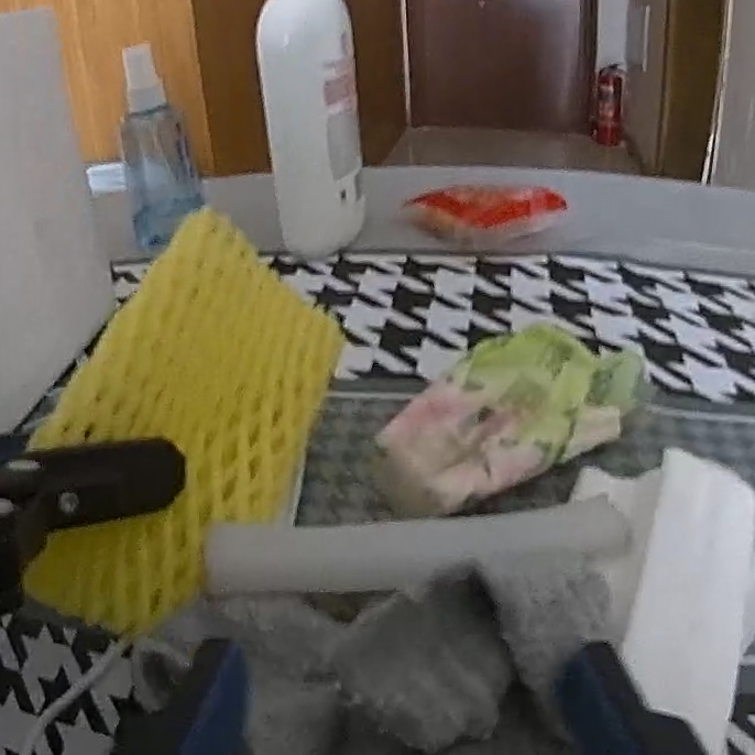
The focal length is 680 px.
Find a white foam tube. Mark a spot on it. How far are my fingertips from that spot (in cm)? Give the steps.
Where the fingertips would meet: at (412, 664), depth ≈ 12.9 cm
White foam tube: at (407, 551), depth ≈ 15.8 cm
Forward = object depth - fingertip depth = 15.8 - 12.9 = 2.9 cm
Right of the fingertips ≈ -0.1 cm
Down from the fingertips ≈ -1.9 cm
Total distance = sqrt(forward^2 + right^2 + down^2) = sqrt(2.9^2 + (-0.1)^2 + (-1.9)^2) = 3.5 cm
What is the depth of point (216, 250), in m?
0.17
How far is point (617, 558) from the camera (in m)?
0.16
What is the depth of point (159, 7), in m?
1.05
